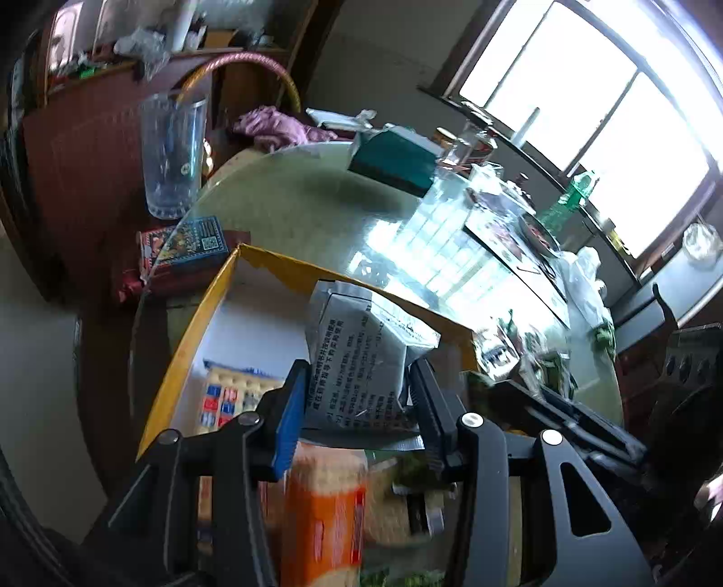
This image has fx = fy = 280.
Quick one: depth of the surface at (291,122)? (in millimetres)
~450mm
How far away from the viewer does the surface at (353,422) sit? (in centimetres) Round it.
~10cm
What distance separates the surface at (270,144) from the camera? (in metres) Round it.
~0.41m
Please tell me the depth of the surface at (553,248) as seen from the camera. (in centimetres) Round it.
~63cm
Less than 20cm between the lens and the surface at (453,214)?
no
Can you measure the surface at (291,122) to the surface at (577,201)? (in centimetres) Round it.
~83cm
